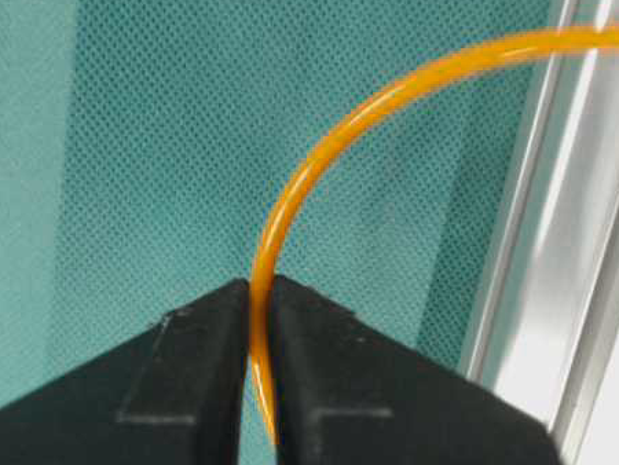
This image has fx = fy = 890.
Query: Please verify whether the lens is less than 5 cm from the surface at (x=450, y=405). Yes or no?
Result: no
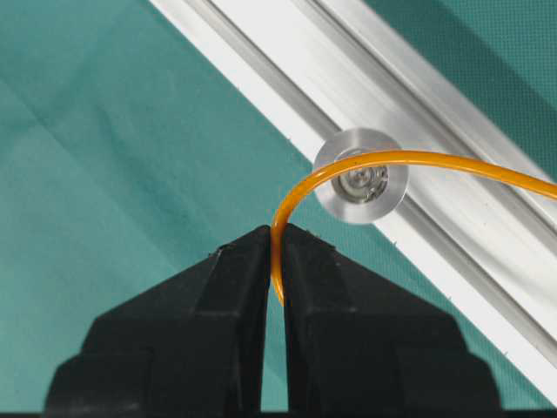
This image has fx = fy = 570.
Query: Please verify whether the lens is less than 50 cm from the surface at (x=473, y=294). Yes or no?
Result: yes
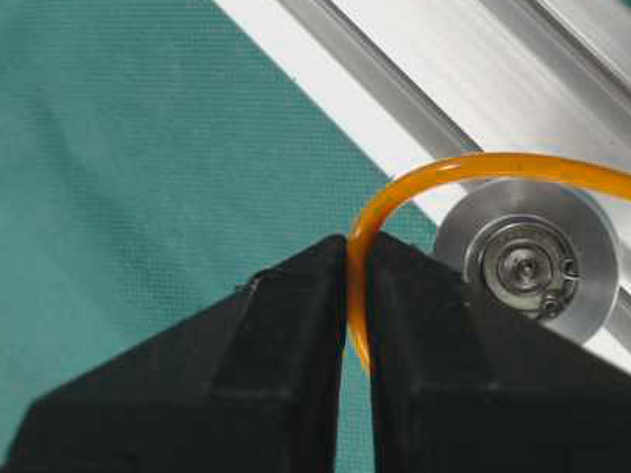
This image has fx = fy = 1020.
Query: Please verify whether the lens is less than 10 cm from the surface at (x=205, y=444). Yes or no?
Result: yes
